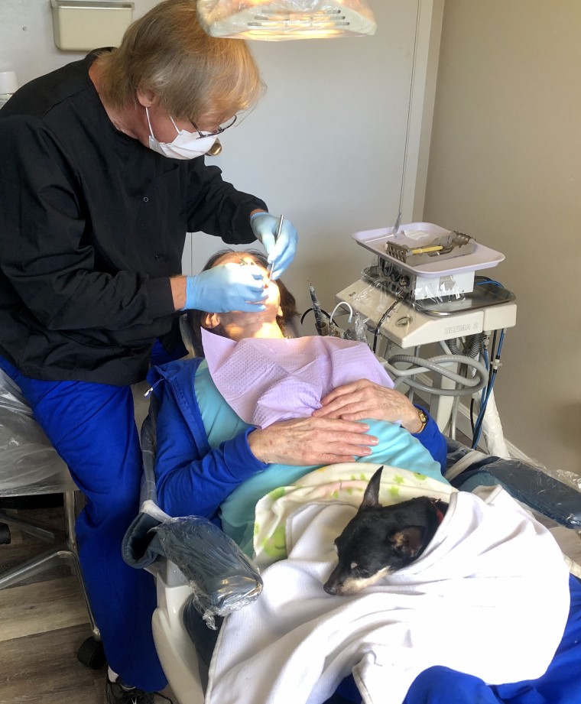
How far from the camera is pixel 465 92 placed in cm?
247

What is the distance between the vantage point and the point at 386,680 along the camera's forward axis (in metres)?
0.84

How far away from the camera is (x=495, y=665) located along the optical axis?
0.93 meters

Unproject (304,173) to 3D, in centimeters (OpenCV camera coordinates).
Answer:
(6, -70, 262)

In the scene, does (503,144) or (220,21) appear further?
(503,144)

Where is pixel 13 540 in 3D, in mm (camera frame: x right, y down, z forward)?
(-898, 610, 2160)

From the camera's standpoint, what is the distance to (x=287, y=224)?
1.60 meters

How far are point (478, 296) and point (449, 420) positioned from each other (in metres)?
0.37

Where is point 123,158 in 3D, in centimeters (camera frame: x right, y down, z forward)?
(-35, -41, 140)

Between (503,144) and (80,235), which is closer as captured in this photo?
(80,235)

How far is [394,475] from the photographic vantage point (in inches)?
47.1

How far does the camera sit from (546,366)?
2.26 metres

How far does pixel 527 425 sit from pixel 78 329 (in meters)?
1.66

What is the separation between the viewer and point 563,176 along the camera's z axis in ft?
6.78

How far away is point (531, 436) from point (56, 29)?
2.07 metres

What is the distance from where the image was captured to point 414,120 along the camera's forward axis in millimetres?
2676

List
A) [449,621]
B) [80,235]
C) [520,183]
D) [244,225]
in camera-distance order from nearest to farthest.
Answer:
[449,621]
[80,235]
[244,225]
[520,183]

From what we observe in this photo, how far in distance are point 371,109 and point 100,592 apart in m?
1.99

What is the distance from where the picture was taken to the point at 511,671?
931 mm

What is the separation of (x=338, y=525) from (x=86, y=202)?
0.79 meters

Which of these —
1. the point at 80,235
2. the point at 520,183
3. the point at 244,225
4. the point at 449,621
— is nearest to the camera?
the point at 449,621

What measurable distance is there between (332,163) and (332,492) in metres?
1.77

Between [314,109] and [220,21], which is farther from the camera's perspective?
[314,109]
